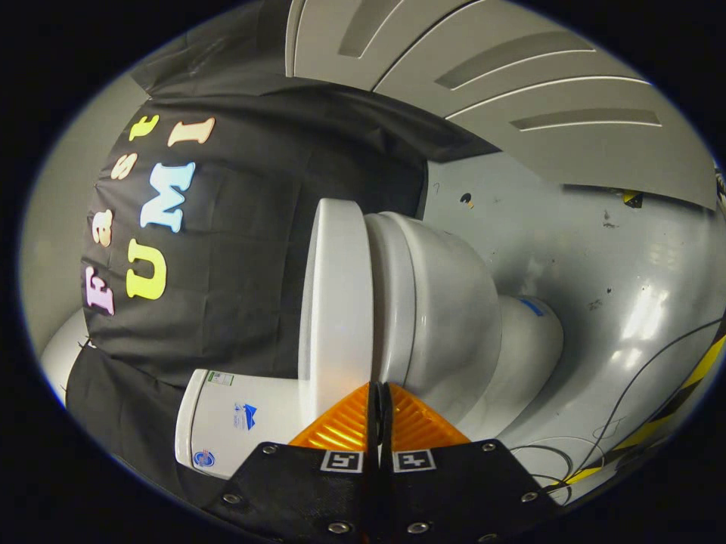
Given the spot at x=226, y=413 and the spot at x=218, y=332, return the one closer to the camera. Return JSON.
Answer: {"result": "spot at x=226, y=413"}
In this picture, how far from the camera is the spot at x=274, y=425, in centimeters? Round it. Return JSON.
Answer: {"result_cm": 37}
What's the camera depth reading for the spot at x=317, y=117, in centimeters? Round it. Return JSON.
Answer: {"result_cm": 87}
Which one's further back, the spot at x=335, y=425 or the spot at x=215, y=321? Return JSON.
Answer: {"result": "spot at x=215, y=321"}
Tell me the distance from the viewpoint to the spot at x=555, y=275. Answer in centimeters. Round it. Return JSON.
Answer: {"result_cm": 42}
